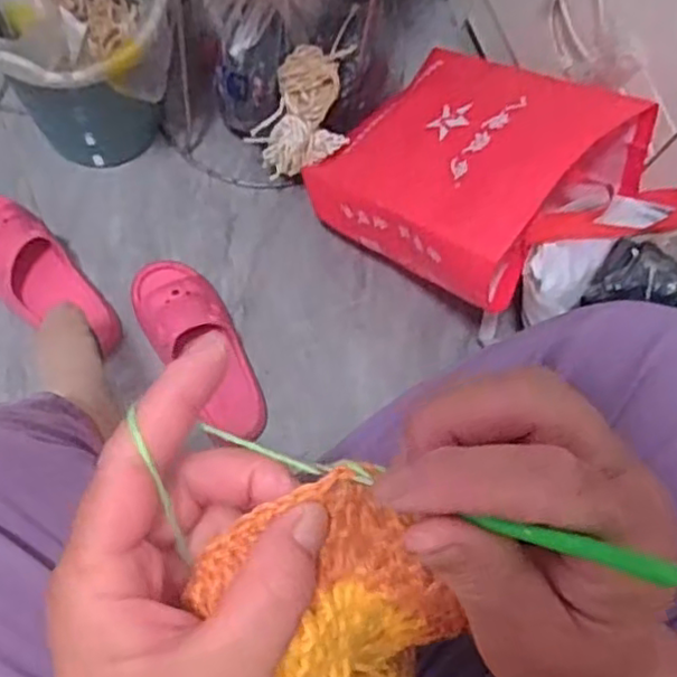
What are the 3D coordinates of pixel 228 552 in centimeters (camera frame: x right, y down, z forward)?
(-3.2, 6.3, 19.1)

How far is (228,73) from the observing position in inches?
42.37

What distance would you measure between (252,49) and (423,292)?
0.407 metres

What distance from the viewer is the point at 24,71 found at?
2.901ft

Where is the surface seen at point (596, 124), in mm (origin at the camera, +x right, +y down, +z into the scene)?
(285, -222, 918)

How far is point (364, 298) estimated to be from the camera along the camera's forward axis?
1103mm

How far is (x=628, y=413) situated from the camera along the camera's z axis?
1.088 ft

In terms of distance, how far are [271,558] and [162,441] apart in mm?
43

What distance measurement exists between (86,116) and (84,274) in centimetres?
25.1

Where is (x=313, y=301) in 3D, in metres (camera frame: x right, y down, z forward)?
(-0.045, -0.039, 1.094)

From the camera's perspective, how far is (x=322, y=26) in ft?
3.742

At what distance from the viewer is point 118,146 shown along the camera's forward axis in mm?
1166

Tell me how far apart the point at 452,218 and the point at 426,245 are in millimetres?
42

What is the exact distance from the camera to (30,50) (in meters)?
0.883

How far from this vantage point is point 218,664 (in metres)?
0.165

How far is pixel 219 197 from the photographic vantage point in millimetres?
1145

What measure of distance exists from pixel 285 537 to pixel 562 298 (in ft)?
2.445

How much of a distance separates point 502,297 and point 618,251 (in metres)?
0.136
